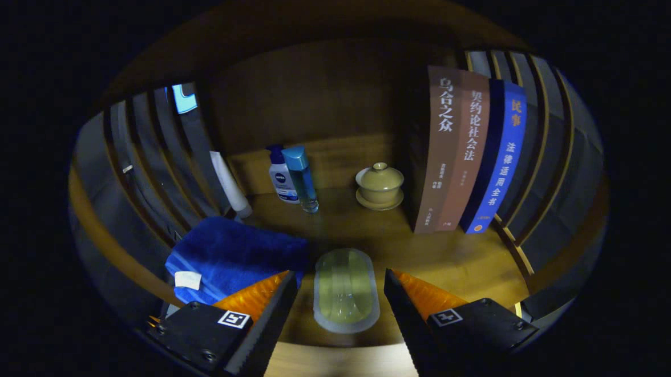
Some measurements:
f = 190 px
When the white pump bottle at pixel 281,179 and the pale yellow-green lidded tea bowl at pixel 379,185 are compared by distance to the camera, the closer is the pale yellow-green lidded tea bowl.
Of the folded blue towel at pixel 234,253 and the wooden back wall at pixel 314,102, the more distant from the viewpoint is the wooden back wall.
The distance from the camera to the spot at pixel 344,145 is 0.34 meters.
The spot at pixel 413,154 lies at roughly 0.25 meters from the camera.
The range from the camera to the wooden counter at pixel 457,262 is 0.20 meters.
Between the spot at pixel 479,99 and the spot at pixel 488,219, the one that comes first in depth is the spot at pixel 479,99.
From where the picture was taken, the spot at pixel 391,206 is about 0.30 meters away.
